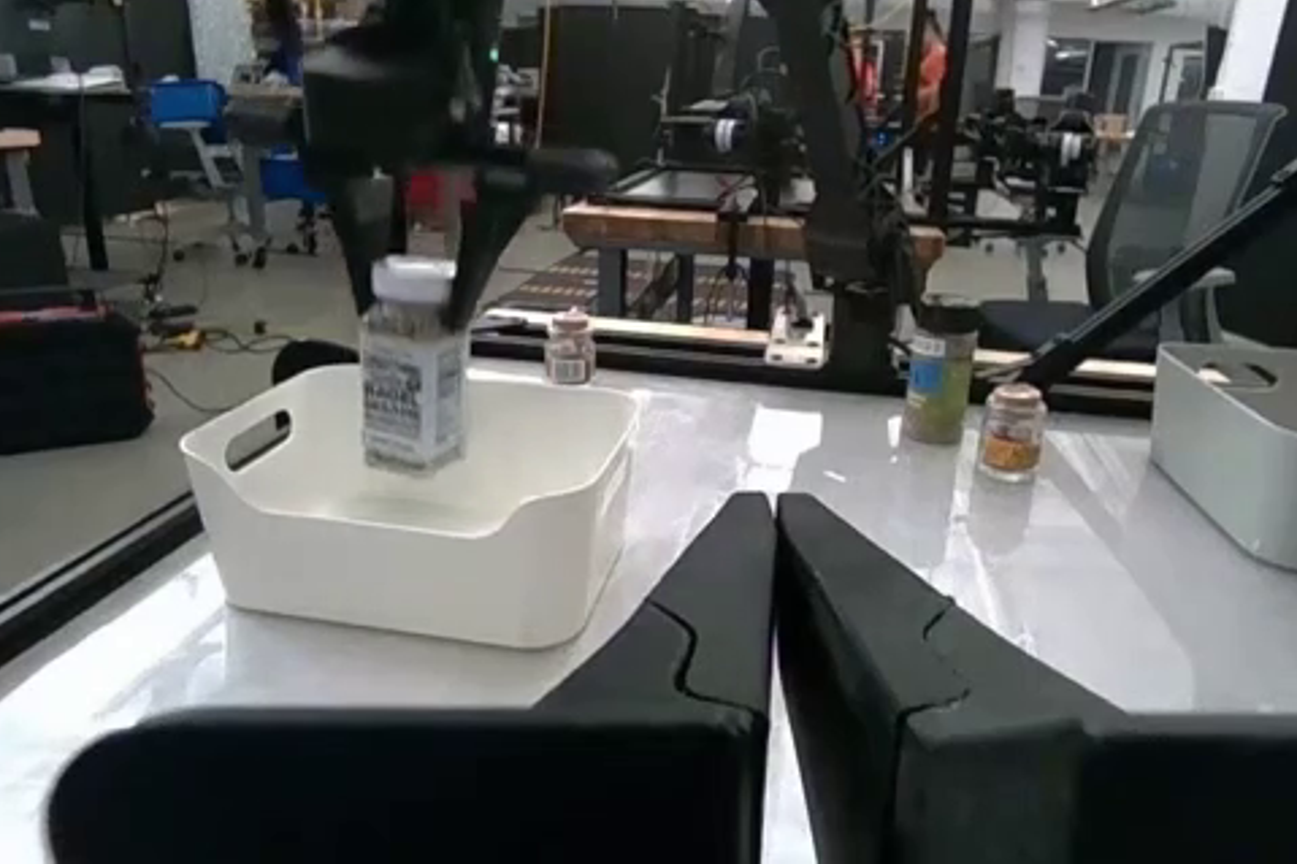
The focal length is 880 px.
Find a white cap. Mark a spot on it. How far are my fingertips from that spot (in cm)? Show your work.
Where the fingertips would meet: at (780, 537), depth ≈ 11.0 cm
White cap: at (412, 280), depth ≈ 41.2 cm
Ahead = object depth − fingertip depth = 41.2 − 11.0 = 30.2 cm
Right of the fingertips ≈ -14.5 cm
Down from the fingertips ≈ -6.8 cm
Total distance = √(ahead² + right² + down²) = √(30.2² + (-14.5)² + (-6.8)²) = 34.2 cm
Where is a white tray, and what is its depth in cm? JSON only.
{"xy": [461, 553], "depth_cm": 36.6}
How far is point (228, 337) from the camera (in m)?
3.576
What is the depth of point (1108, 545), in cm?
50.3
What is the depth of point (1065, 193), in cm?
174.8
